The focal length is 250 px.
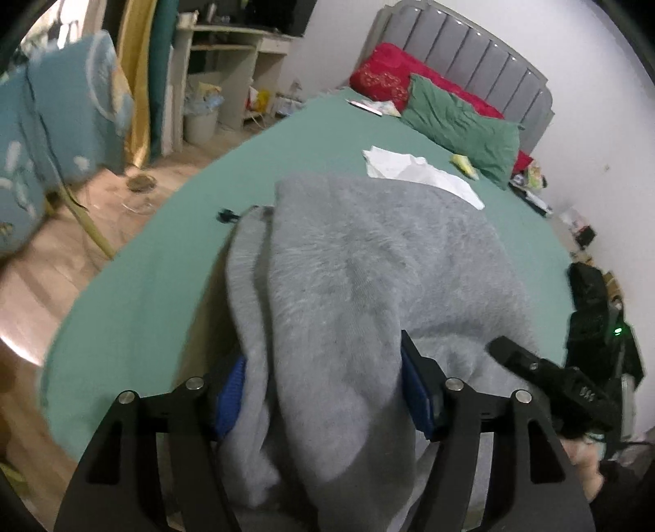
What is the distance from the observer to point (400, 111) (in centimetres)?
108.1

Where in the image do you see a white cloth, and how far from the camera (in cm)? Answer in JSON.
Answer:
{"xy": [418, 168], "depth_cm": 46.8}

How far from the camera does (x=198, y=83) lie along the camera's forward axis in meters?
0.993

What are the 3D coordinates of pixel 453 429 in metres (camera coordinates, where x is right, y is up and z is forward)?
(0.036, -0.045, 0.054)

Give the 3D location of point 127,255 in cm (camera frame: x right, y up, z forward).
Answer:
(-20.9, 1.4, 20.8)

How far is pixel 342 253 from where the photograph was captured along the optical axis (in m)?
0.123

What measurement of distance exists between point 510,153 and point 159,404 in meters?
1.389

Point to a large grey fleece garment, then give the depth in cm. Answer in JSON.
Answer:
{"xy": [352, 270], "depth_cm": 11.7}

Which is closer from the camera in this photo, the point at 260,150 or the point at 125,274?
the point at 125,274

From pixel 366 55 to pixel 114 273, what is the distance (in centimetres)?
191.3

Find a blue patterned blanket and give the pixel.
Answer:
[53, 119]

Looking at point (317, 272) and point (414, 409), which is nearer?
point (414, 409)

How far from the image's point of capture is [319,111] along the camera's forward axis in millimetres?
700

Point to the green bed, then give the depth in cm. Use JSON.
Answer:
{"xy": [164, 262], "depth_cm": 21.8}

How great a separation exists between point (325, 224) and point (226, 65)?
5.610 feet

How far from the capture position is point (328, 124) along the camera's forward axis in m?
0.623

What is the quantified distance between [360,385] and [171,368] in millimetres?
159

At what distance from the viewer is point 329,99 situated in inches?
34.02

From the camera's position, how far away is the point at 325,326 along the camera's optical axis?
9.7cm

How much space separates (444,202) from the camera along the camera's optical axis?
0.180m

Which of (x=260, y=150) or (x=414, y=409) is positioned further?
(x=260, y=150)
